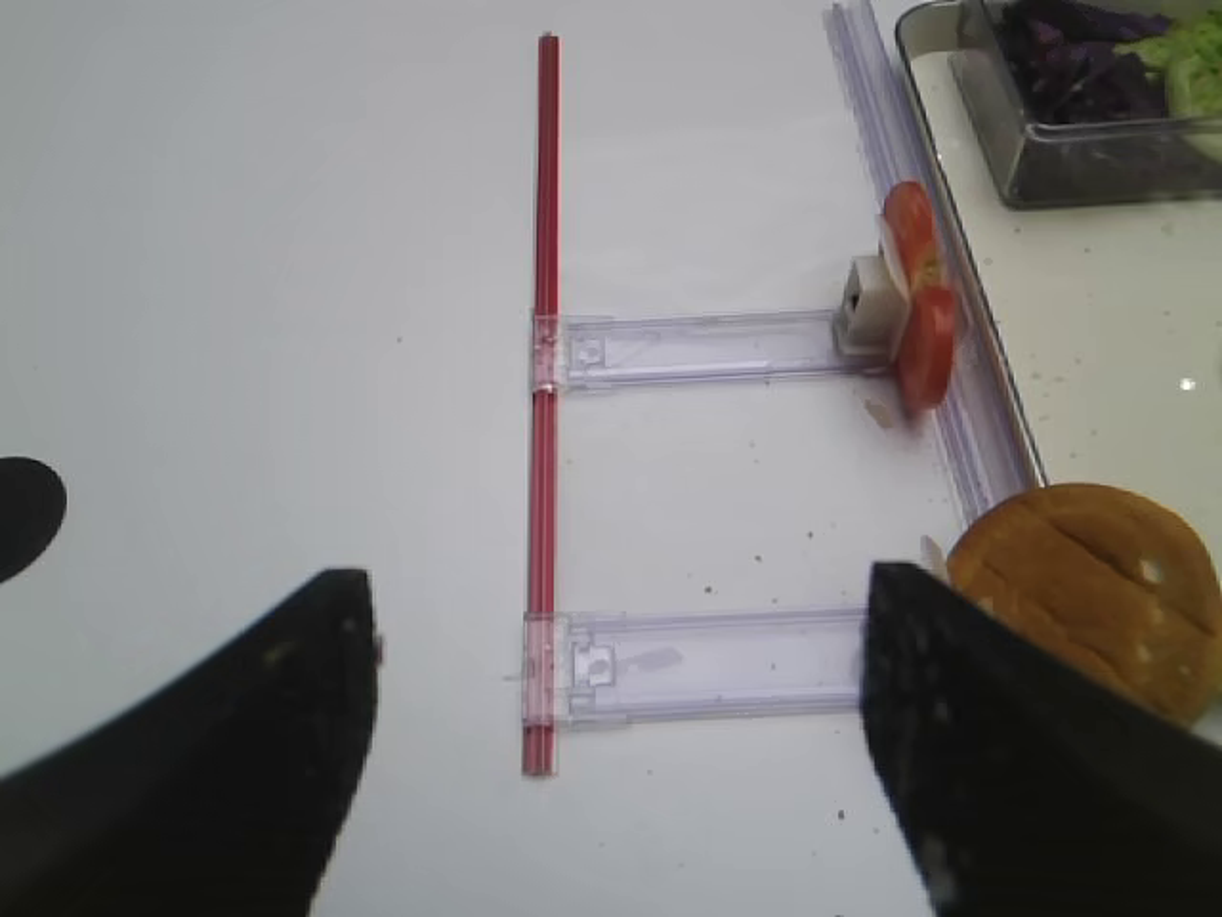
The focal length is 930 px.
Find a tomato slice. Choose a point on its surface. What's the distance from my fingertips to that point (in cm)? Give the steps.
Where the fingertips would meet: at (621, 630), depth ≈ 12.1 cm
Tomato slice: at (927, 344), depth ≈ 34.4 cm
Ahead = object depth − fingertip depth = 34.4 − 12.1 = 22.3 cm
Right of the fingertips ≈ 11.4 cm
Down from the fingertips ≈ -5.4 cm
Straight-line distance = √(ahead² + right² + down²) = √(22.3² + 11.4² + (-5.4)²) = 25.6 cm
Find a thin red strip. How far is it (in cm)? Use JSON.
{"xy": [541, 581], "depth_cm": 35.2}
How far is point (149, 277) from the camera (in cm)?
44.6
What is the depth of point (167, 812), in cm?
6.9
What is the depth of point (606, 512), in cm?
36.7
